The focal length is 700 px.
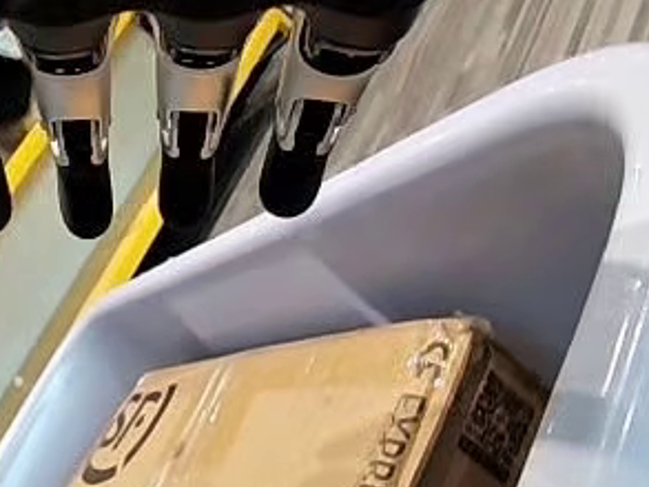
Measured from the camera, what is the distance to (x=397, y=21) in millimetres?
118

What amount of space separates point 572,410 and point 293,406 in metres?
0.14

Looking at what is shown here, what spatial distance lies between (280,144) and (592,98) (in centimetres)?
6.0

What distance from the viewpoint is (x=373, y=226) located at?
0.22m

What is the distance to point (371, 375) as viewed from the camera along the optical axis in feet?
0.72

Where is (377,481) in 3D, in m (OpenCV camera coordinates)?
(0.015, 0.063, 0.188)

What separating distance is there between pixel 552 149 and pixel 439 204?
3.5 cm

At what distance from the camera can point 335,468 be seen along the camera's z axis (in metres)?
0.20

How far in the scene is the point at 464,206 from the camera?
0.643 feet

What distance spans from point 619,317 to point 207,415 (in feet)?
0.63

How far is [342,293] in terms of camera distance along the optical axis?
0.25 meters

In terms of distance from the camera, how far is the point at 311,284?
10.04 inches

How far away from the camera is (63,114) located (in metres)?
0.15

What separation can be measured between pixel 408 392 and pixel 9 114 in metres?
0.16

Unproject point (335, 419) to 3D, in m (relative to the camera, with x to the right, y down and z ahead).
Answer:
(0.004, 0.054, 0.217)

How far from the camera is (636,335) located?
11.6cm

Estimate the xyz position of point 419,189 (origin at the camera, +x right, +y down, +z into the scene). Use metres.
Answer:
(0.024, -0.014, 0.200)

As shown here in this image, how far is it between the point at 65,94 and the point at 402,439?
12.3cm
